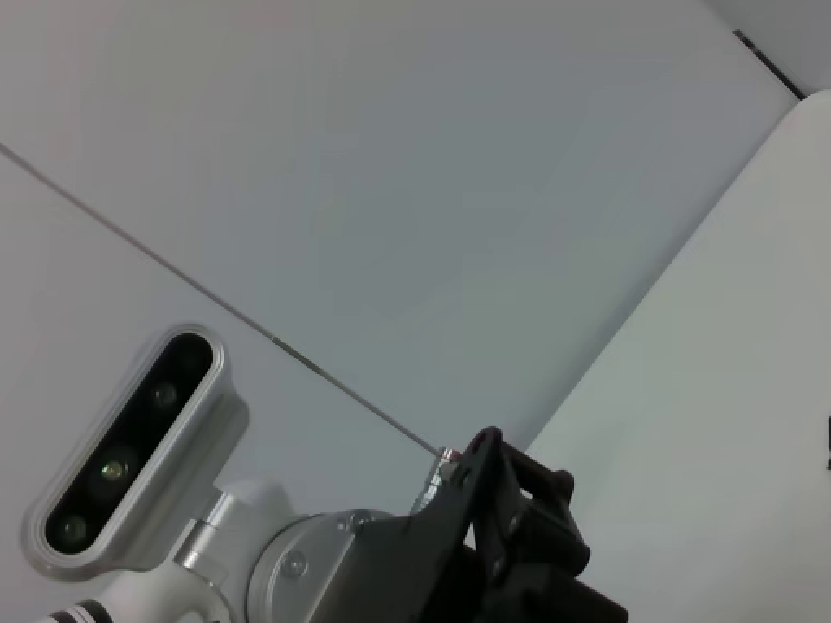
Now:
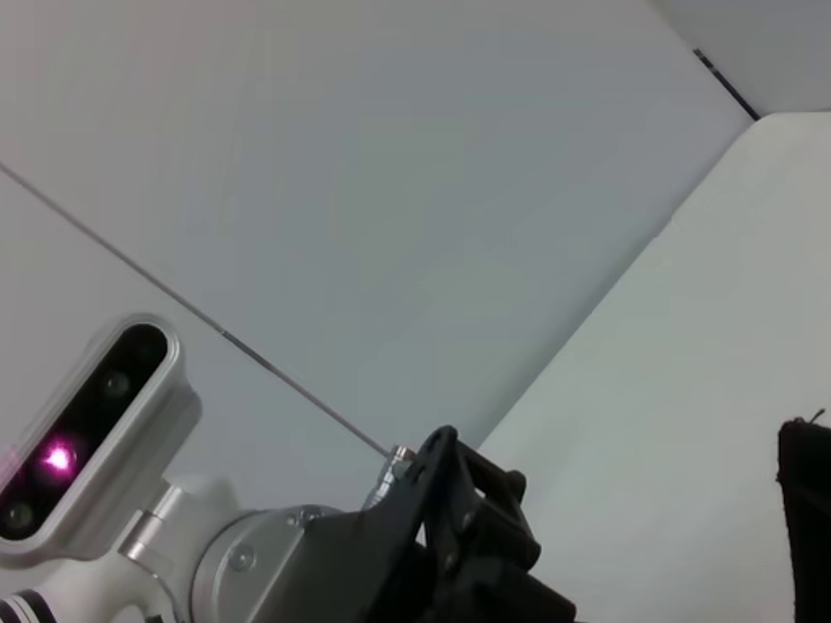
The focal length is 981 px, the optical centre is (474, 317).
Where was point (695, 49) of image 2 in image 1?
[735, 30]
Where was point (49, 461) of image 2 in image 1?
[101, 474]
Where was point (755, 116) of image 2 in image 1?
[800, 95]
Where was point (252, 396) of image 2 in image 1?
[302, 400]
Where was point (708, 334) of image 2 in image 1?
[758, 321]
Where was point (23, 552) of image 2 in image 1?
[79, 565]
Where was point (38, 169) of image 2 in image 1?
[83, 184]
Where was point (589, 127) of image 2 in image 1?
[628, 116]
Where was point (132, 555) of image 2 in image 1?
[187, 564]
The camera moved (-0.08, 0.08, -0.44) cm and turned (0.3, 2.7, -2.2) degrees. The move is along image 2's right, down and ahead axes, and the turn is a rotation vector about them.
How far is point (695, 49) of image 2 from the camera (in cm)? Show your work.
In image 1: (735, 30)
Lens distortion: small
With the camera's turn undone = (735, 30) rotated by (-0.3, -2.7, 2.2) degrees = (696, 48)
Parallax in x = 696 − 695 = 1 px, too small to triangulate
Estimated depth ≈ 78.9 cm
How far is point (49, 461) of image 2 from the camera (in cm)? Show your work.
In image 1: (101, 474)
Lens distortion: small
With the camera's turn undone = (101, 474) rotated by (-0.3, -2.7, 2.2) degrees = (41, 467)
Parallax in x = 41 − 49 = -8 px, too small to triangulate
Estimated depth ≈ 30.6 cm
